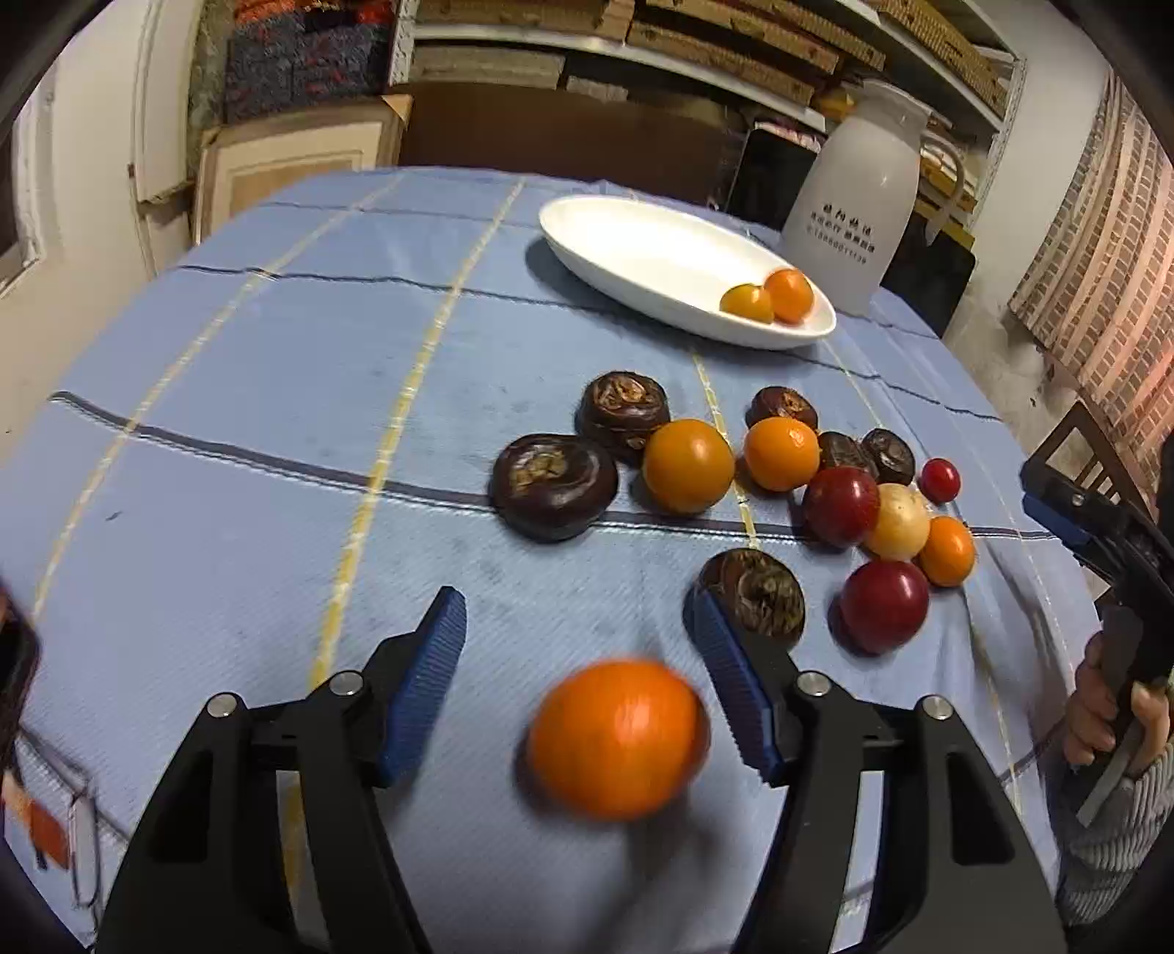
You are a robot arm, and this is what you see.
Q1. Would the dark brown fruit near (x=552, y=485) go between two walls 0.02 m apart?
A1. no

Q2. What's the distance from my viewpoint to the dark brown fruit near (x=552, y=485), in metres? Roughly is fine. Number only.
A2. 0.16

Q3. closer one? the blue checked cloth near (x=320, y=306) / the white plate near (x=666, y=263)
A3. blue checked cloth

